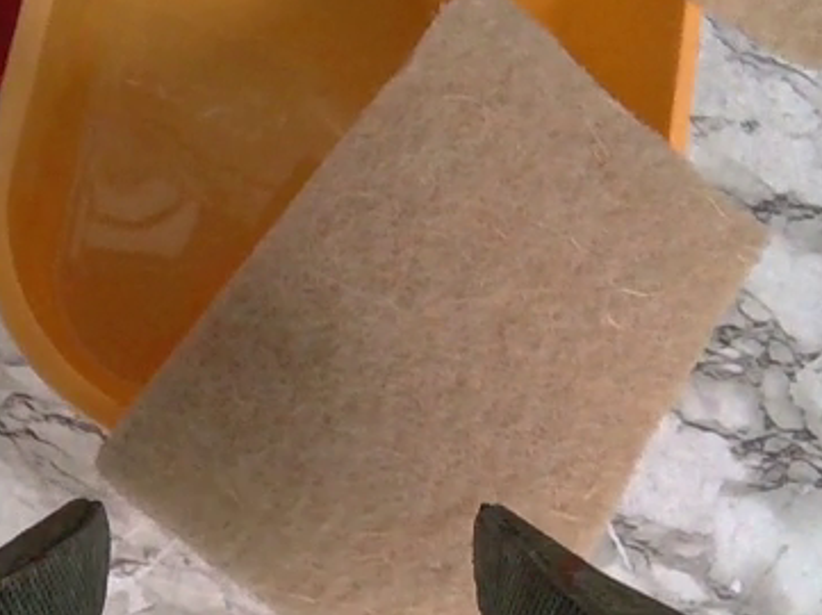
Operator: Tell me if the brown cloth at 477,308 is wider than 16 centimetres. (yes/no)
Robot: no
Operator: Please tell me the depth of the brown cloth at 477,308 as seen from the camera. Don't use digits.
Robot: twenty centimetres
